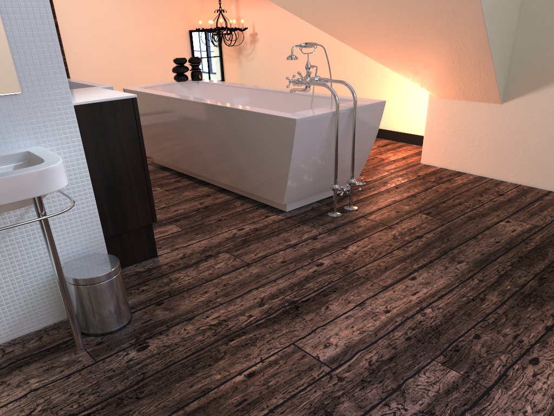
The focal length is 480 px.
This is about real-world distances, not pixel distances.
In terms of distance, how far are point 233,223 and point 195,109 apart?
92 centimetres

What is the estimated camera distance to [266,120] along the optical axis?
279 centimetres

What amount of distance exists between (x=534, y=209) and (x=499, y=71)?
0.98 metres

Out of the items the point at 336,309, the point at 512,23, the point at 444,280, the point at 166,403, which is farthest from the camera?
the point at 512,23

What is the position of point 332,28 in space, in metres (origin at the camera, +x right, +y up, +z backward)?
(0.44, 1.59, -3.83)

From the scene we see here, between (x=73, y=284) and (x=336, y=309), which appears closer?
(x=73, y=284)

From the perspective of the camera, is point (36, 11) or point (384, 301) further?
point (384, 301)

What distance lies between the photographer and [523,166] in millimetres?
3445

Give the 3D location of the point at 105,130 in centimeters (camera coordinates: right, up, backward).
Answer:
(-77, 43, -216)

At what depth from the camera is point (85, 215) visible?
1.97m

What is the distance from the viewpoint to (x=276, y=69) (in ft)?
19.1

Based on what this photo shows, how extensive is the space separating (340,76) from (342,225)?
9.01 ft

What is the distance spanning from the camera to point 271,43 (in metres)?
5.74

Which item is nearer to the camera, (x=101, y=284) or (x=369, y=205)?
(x=101, y=284)

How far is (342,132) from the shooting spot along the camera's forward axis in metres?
2.94

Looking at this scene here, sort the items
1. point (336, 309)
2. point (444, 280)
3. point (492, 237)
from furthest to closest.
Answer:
1. point (492, 237)
2. point (444, 280)
3. point (336, 309)

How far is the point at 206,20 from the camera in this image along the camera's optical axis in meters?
5.89

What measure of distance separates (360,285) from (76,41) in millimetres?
4271

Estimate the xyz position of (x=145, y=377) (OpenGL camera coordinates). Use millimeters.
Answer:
(-473, -540, -1728)

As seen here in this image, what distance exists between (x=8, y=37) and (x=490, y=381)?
2.01 meters

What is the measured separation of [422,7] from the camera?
10.3 ft

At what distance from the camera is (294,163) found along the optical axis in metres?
2.79

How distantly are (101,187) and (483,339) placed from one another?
1.77 m
